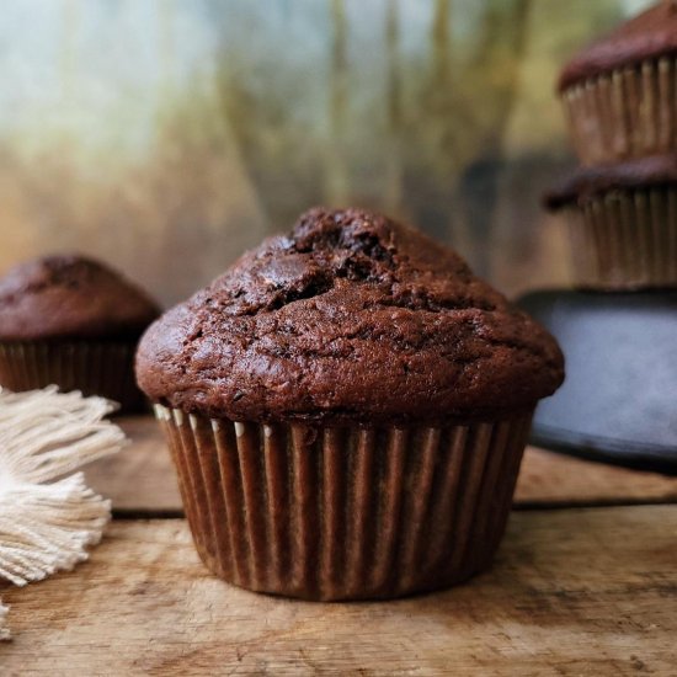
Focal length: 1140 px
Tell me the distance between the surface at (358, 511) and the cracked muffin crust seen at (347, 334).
Around 3.3 centimetres
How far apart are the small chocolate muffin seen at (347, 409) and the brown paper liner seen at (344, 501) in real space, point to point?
Around 2.1 centimetres
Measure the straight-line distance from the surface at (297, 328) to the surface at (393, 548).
Around 4.5 centimetres
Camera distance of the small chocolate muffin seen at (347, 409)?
Around 20.3 centimetres
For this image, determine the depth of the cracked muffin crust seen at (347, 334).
Around 20.9 centimetres
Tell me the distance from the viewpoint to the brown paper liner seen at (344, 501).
Around 21.3 centimetres
